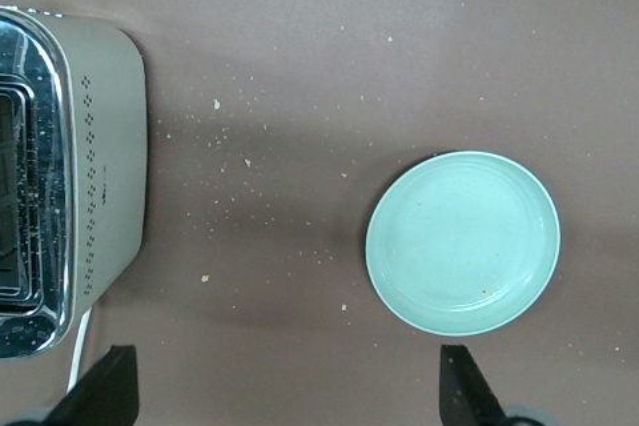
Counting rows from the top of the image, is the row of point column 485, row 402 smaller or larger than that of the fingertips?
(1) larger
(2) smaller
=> (1)
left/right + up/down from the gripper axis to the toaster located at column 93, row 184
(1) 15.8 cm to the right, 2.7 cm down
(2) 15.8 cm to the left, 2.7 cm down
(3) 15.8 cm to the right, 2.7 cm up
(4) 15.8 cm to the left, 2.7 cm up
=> (4)
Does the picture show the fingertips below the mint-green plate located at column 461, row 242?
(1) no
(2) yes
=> (2)
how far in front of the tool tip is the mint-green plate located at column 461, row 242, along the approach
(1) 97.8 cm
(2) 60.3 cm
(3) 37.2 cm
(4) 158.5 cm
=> (3)
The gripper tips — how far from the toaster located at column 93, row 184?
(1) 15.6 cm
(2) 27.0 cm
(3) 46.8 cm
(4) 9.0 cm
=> (2)
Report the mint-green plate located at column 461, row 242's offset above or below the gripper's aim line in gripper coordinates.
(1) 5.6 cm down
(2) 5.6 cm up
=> (1)
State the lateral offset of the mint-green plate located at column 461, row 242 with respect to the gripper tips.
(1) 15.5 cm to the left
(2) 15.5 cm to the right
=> (2)
